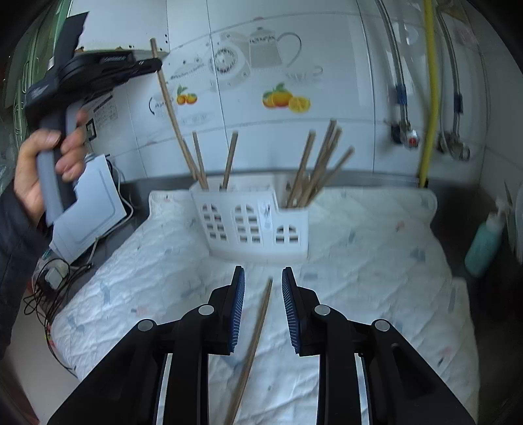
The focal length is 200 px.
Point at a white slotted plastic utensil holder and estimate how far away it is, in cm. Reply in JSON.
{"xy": [244, 223], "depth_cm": 32.0}
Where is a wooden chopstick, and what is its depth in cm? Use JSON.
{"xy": [245, 377], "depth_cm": 18.6}
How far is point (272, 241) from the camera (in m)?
0.329
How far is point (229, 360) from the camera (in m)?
0.209
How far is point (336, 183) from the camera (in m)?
0.401
